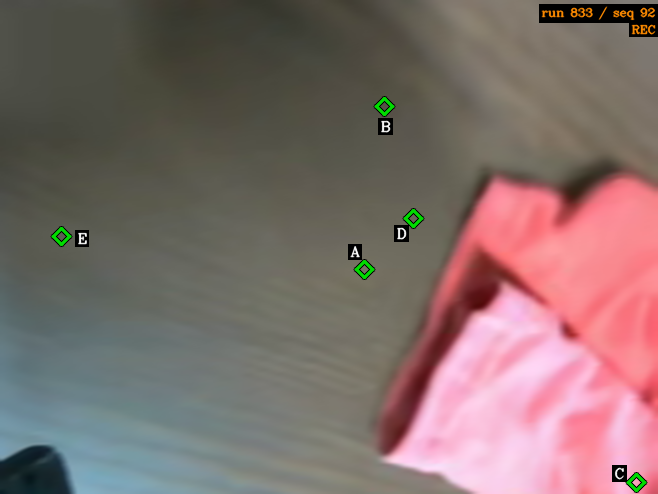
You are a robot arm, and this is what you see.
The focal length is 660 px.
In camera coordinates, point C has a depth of 0.276m.
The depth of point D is 0.236m.
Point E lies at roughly 0.190m from the camera.
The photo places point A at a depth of 0.229m.
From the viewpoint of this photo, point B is 0.230m away.
